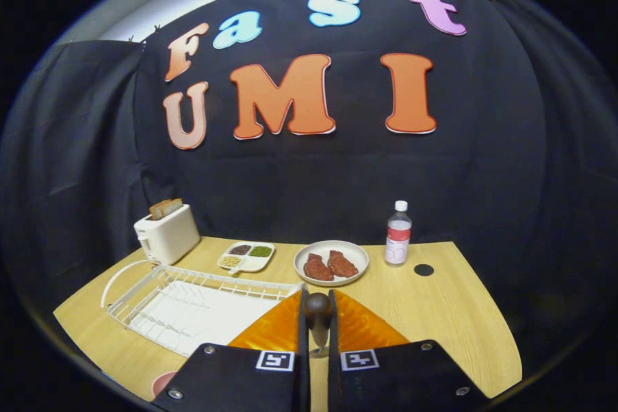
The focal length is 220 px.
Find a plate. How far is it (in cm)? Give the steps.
Pixel: (354, 253)
Opposite edges: (293, 263), (368, 263)
Size in pixels = 368 - 293 = 75 px
Real size ≈ 19.6 cm
Depth = focal length × real size / size in pixels = 220 × 19.6 / 75 = 57.5 cm
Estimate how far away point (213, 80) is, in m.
0.643
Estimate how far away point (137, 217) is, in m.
0.861
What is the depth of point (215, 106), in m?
0.680
